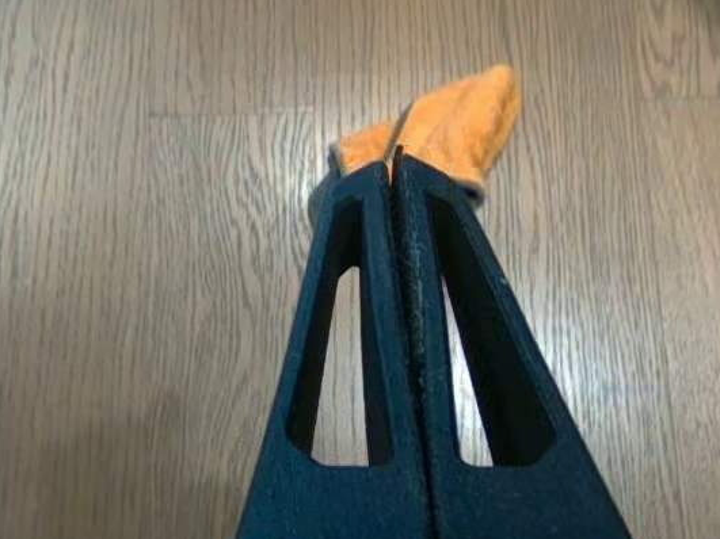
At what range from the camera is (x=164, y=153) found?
2.163 feet

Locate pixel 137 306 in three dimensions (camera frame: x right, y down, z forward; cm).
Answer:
(-16.6, 2.7, 64.0)

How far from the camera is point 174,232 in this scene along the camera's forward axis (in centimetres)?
65.0

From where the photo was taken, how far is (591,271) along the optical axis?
65.6cm

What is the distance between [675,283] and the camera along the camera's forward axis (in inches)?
25.89

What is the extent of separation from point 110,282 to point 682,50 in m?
0.480

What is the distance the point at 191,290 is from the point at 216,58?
0.184 metres

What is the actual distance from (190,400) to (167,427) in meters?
0.025

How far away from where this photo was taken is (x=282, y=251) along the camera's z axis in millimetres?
650

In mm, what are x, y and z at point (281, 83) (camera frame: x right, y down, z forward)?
(-63, -146, 671)

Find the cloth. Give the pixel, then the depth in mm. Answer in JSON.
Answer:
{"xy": [461, 121], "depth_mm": 619}

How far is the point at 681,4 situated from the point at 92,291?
0.514m

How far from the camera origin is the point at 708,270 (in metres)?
0.661

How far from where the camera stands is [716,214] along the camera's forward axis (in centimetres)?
66.9

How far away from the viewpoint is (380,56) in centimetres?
67.7
